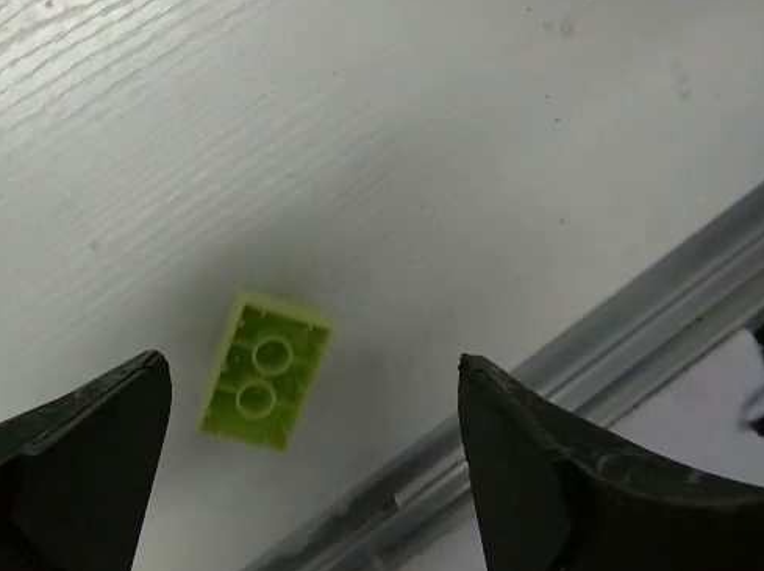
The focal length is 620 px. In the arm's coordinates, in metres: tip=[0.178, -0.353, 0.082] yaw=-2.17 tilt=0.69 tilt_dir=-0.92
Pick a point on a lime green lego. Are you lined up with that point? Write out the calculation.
Lime green lego: pixel (274, 344)
Going straight down, the gripper lands at: (278, 315)
Offset right in the image ≈ -0.002 m
Offset up in the image ≈ -0.010 m
Image right, in the arm's axes = (cos(yaw), sin(yaw)) = (cos(-2.17), sin(-2.17)) = (-0.564, -0.826)
Image up, in the arm's axes = (-sin(yaw), cos(yaw)) = (0.826, -0.564)
Move = offset right × image right + offset up × image up = -0.002 × (-0.564, -0.826) + (-0.010) × (0.826, -0.564) = (-0.007, 0.007) m
Goal = tip + move = (0.178, -0.353) + (-0.007, 0.007) = (0.171, -0.346) m
Length of the move = √((-0.007)² + 0.007²) = 0.010 m
Lined up (within 0.02 m)? 0.010 < 0.02, so yes
